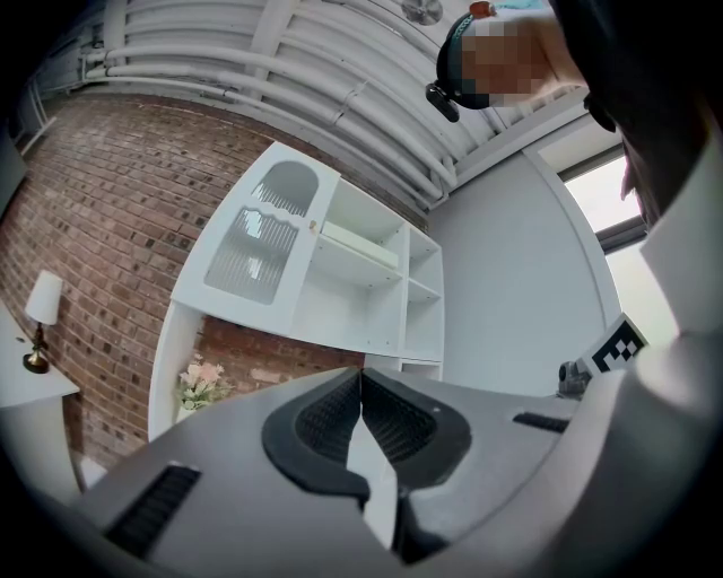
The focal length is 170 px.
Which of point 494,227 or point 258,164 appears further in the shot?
point 494,227

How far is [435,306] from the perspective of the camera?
86.5cm

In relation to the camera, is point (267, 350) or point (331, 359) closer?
point (267, 350)

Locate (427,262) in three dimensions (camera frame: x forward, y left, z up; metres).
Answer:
(1.021, -0.414, 0.153)

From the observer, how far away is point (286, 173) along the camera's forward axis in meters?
0.510

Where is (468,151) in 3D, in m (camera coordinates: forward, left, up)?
(1.196, -1.003, 1.272)

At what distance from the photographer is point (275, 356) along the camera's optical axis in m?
0.639

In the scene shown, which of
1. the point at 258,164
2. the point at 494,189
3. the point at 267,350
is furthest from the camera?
the point at 494,189

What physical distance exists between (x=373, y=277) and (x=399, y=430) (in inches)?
27.50

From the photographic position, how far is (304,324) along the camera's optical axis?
670 mm

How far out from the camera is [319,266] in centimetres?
73.2

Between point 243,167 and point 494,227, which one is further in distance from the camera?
point 494,227

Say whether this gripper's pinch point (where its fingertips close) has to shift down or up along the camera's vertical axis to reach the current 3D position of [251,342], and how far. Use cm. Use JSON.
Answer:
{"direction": "down", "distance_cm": 17.3}

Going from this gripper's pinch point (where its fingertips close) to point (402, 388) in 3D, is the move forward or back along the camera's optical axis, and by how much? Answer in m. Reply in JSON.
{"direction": "back", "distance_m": 0.032}

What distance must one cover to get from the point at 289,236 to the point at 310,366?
55.8cm

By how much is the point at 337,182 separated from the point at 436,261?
701 mm

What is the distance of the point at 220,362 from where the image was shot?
20.36 inches

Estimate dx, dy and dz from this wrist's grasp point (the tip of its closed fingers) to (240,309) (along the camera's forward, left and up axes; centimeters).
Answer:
(24.6, 29.7, -0.2)

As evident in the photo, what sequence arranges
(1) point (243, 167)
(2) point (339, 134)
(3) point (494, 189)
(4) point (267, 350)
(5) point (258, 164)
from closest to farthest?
(5) point (258, 164), (4) point (267, 350), (1) point (243, 167), (2) point (339, 134), (3) point (494, 189)

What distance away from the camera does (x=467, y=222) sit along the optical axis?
1271 mm

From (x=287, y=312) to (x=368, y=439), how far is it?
633 mm

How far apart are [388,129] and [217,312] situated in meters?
1.316

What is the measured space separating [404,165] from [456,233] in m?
0.710

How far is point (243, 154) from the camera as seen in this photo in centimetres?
75.2

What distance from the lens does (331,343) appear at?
1.627ft

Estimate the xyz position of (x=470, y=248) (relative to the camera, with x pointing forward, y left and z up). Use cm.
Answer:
(118.8, -85.4, 29.8)

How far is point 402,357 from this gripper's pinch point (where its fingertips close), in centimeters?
55.7
